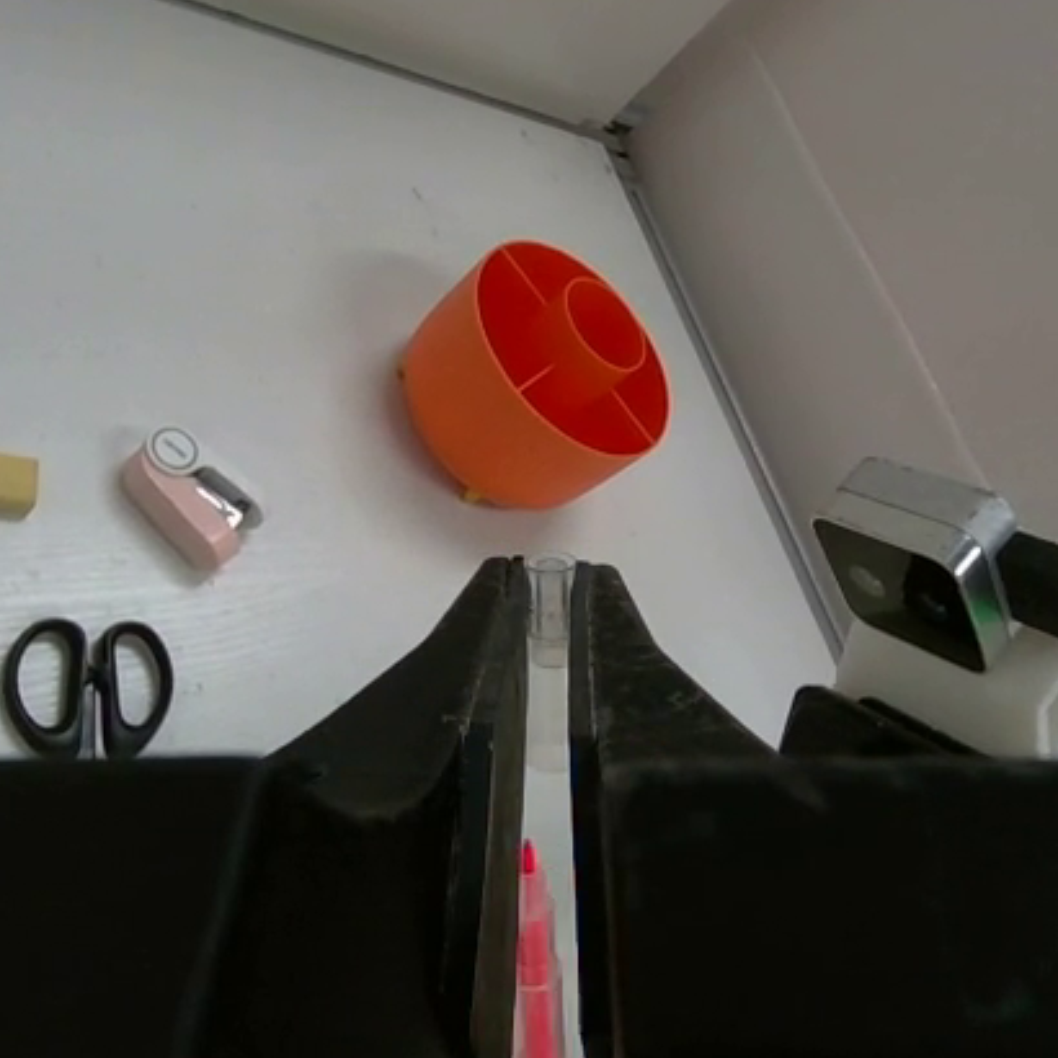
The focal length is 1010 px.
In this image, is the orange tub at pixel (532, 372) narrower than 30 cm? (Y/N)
Y
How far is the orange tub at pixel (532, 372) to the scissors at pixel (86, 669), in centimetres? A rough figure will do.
27 cm
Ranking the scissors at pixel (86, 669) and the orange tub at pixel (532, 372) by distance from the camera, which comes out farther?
the orange tub
